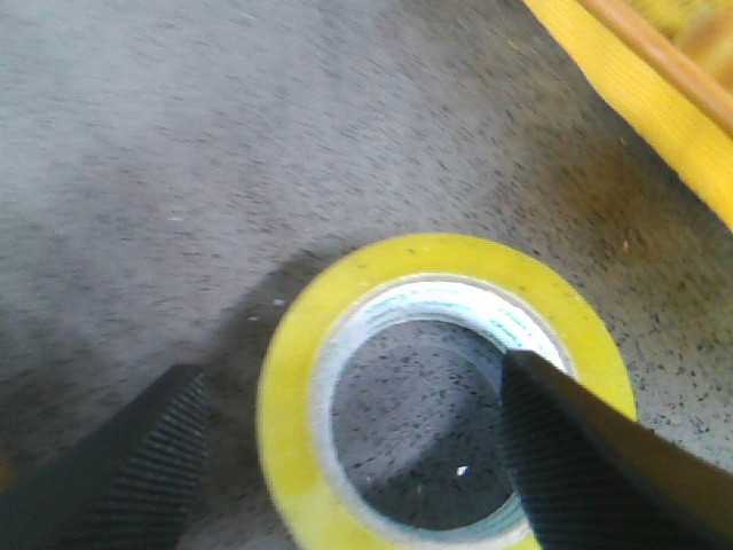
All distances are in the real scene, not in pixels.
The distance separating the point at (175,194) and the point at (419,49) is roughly 14.2 cm.
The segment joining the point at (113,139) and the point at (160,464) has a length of 22.7 cm.
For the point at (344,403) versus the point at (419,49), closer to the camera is the point at (344,403).
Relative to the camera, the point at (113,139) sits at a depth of 27.7 cm.
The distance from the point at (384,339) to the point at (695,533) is 17.2 cm.
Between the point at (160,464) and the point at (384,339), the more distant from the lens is the point at (384,339).
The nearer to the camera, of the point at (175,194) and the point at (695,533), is the point at (695,533).
